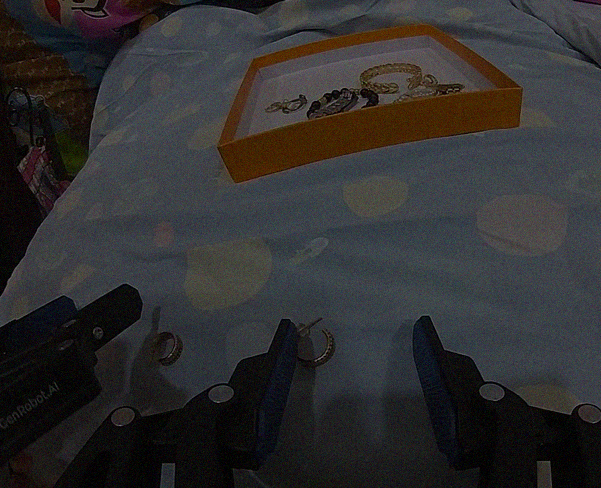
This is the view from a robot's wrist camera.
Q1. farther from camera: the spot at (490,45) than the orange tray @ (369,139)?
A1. yep

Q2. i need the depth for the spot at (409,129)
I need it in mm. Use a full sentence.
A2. Along the camera's viewing axis, the spot at (409,129) is 198mm out.

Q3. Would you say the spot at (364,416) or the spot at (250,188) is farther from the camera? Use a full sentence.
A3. From the camera's viewpoint, the farther of the spot at (364,416) and the spot at (250,188) is the spot at (250,188).

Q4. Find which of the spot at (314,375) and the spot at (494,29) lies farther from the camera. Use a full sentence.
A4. Of the two, the spot at (314,375) and the spot at (494,29), the farther is the spot at (494,29).

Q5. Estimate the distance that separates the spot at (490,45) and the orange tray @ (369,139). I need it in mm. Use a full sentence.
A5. The orange tray @ (369,139) lies at a distance from the spot at (490,45) of about 245mm.

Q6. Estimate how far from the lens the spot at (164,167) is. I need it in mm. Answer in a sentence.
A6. The distance from the camera to the spot at (164,167) comes out to 287mm.

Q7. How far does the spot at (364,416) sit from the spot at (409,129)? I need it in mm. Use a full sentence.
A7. Taking depth into account, the spot at (409,129) and the spot at (364,416) are 168mm apart.

